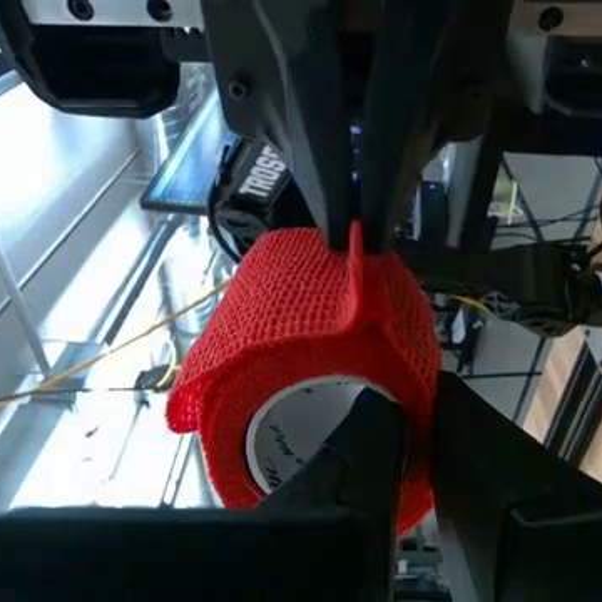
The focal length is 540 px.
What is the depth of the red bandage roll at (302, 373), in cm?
9.6
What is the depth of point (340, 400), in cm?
9.3
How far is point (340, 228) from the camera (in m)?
0.100
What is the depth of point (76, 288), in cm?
373.7
